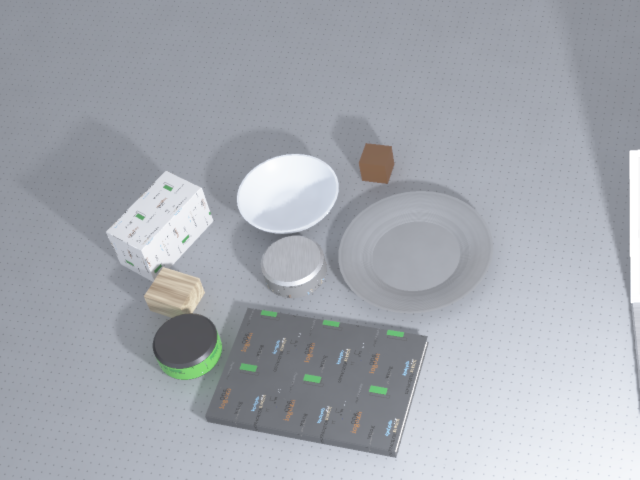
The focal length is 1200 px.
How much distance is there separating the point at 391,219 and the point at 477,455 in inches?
14.75

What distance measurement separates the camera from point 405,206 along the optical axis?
64.54 inches

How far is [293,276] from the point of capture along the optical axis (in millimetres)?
1564

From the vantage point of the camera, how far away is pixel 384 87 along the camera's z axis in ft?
5.932

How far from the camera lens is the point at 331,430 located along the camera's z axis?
1.434 m

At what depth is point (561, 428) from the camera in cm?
140.5

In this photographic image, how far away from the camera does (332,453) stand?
1431 millimetres

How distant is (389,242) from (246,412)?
314 mm

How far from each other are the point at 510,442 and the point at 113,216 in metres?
0.672

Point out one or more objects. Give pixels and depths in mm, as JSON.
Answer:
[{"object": "box", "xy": [160, 225], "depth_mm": 1605}, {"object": "can", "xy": [294, 266], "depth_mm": 1574}]

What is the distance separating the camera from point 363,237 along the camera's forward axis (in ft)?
5.309

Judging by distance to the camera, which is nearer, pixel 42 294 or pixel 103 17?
pixel 42 294

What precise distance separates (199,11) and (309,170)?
44.4 cm

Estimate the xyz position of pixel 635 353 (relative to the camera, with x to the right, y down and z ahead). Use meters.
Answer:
(0.382, 0.137, 1.450)

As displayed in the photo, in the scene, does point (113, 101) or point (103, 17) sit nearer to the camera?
point (113, 101)

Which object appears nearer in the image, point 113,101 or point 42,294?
point 42,294

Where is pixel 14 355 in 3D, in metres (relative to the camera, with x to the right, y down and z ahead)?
(-0.408, 0.154, 1.598)

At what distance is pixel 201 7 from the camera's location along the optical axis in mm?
1995
